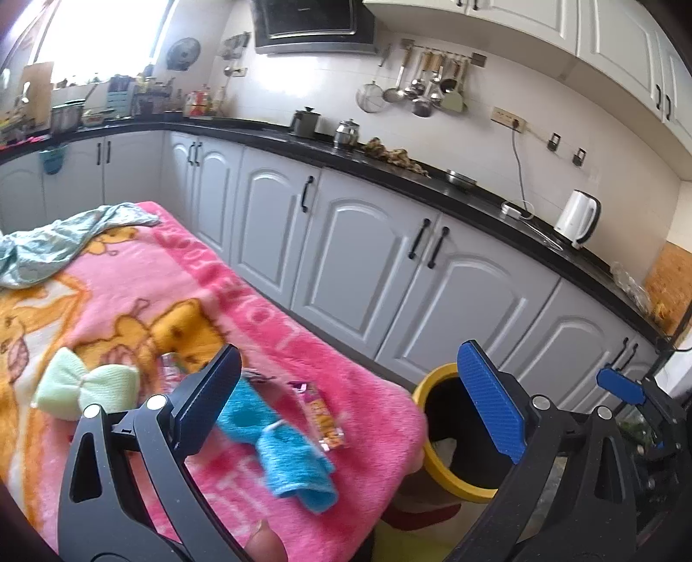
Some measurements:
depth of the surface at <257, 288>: 1.178 m
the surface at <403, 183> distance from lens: 0.684 m
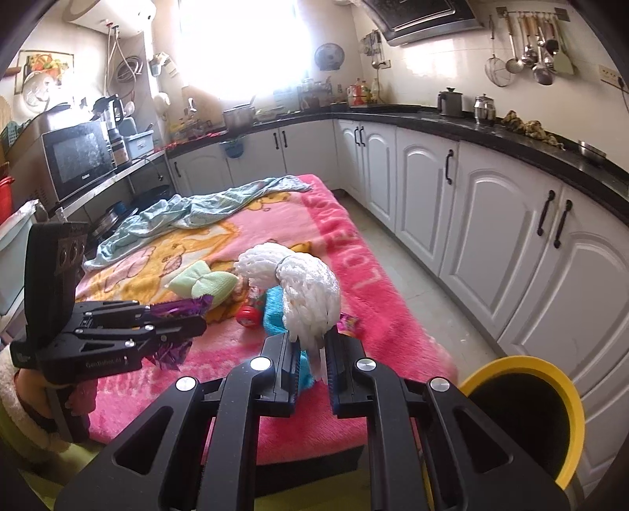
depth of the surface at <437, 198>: 0.834 m
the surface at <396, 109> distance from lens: 1.162 m
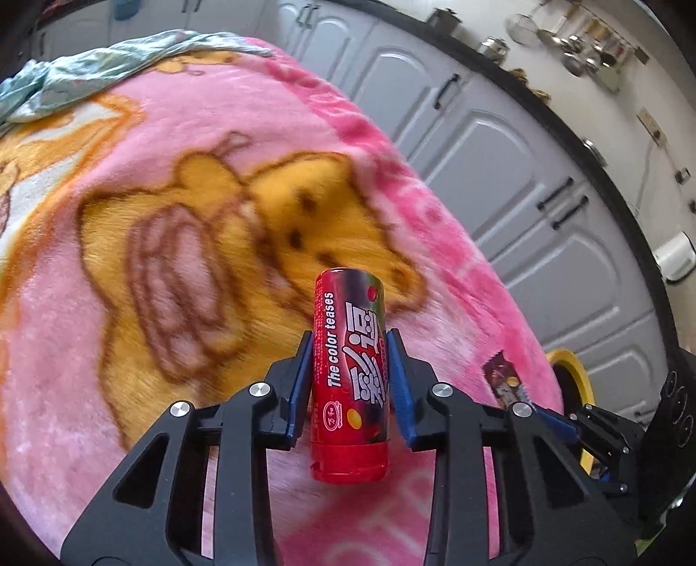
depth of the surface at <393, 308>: 0.160 m
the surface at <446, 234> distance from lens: 0.222 m
